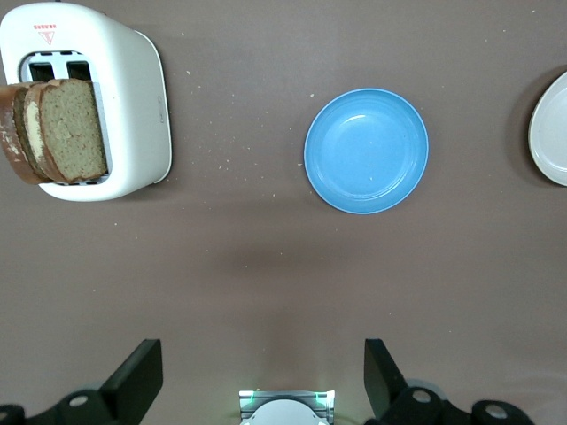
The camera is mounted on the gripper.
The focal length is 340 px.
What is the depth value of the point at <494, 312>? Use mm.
652 millimeters

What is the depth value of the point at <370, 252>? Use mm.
618 millimeters

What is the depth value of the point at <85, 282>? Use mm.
632 millimeters

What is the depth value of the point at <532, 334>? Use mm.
665 millimeters

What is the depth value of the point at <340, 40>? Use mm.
522 millimeters

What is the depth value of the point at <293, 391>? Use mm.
701 millimeters

